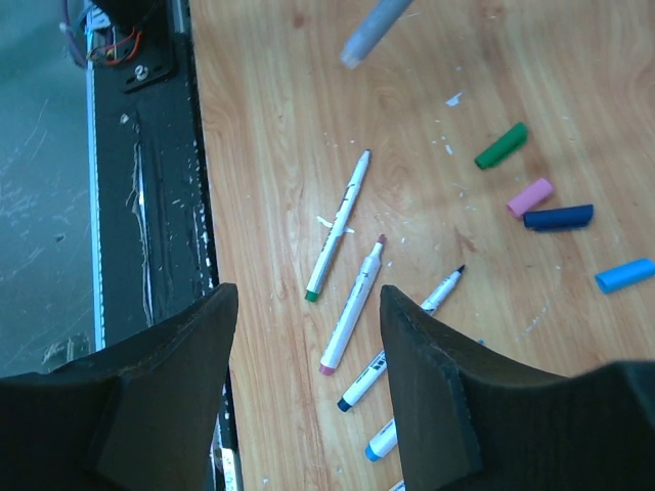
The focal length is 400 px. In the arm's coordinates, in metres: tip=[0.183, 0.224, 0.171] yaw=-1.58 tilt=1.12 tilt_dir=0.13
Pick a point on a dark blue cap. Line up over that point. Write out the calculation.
Dark blue cap: pixel (576, 217)
Where the gripper would land: (374, 317)
Offset right in the image: about 0.138 m
Offset up in the image: about 0.062 m
Image right, in the arm's axes = (cos(yaw), sin(yaw)) = (cos(-1.58), sin(-1.58)) = (-0.009, -1.000)
Image up, in the arm's axes = (-sin(yaw), cos(yaw)) = (1.000, -0.009)
Move = offset right * image right + offset up * image up = 0.138 * (-0.009, -1.000) + 0.062 * (1.000, -0.009) = (0.061, -0.139) m
New position = tip + move = (0.183, 0.224) + (0.061, -0.139) = (0.244, 0.085) m
Distance to move = sqrt(0.061^2 + (-0.139)^2) = 0.152 m
Lined up to begin with (within 0.02 m)? 0.152 >= 0.02, so no
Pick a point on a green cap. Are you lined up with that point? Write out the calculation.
Green cap: pixel (515, 138)
Where the gripper would land: (374, 317)
Offset right in the image: about 0.108 m
Offset up in the image: about 0.124 m
Image right, in the arm's axes = (cos(yaw), sin(yaw)) = (cos(-1.58), sin(-1.58)) = (-0.009, -1.000)
Image up, in the arm's axes = (-sin(yaw), cos(yaw)) = (1.000, -0.009)
Move = offset right * image right + offset up * image up = 0.108 * (-0.009, -1.000) + 0.124 * (1.000, -0.009) = (0.123, -0.109) m
New position = tip + move = (0.183, 0.224) + (0.123, -0.109) = (0.306, 0.115) m
Distance to move = sqrt(0.123^2 + (-0.109)^2) = 0.164 m
Lined up (within 0.02 m)? 0.164 >= 0.02, so no
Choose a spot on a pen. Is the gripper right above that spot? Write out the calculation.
Pen: pixel (321, 268)
Where the gripper would land: (374, 317)
Offset right in the image: about -0.039 m
Offset up in the image: about 0.039 m
Image right, in the arm's axes = (cos(yaw), sin(yaw)) = (cos(-1.58), sin(-1.58)) = (-0.009, -1.000)
Image up, in the arm's axes = (-sin(yaw), cos(yaw)) = (1.000, -0.009)
Move = offset right * image right + offset up * image up = -0.039 * (-0.009, -1.000) + 0.039 * (1.000, -0.009) = (0.039, 0.039) m
New position = tip + move = (0.183, 0.224) + (0.039, 0.039) = (0.222, 0.263) m
Distance to move = sqrt(0.039^2 + 0.039^2) = 0.055 m
Lined up (within 0.02 m)? 0.055 >= 0.02, so no
